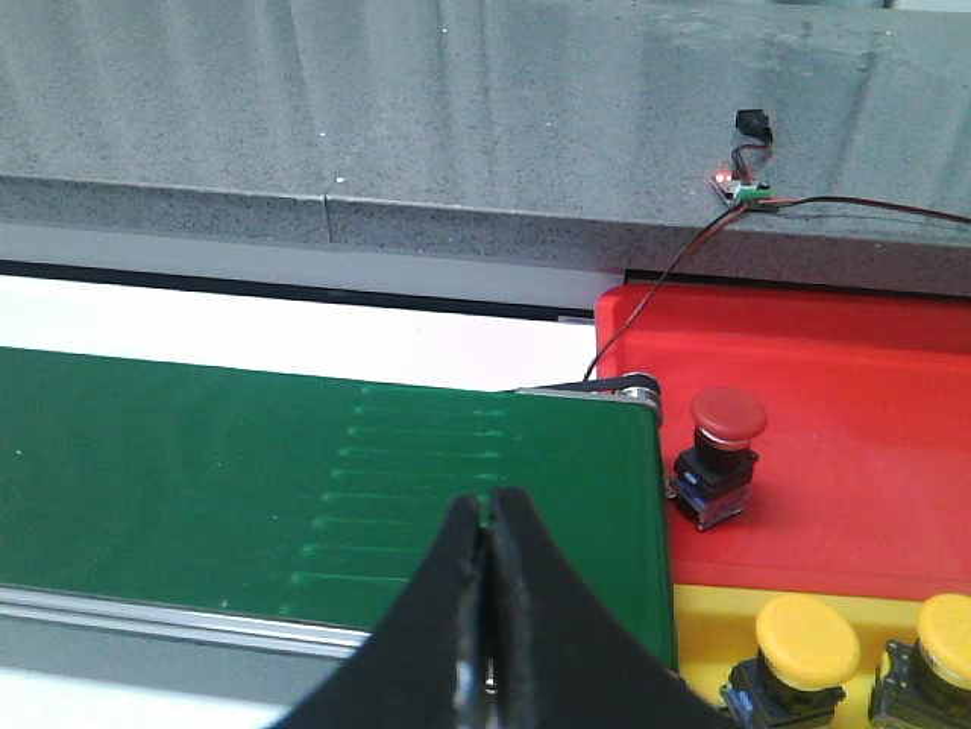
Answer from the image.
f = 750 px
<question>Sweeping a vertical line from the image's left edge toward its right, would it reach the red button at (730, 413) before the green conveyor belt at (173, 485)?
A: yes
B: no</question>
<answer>B: no</answer>
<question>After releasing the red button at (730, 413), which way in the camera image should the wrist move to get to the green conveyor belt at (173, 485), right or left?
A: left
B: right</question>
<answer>A: left</answer>
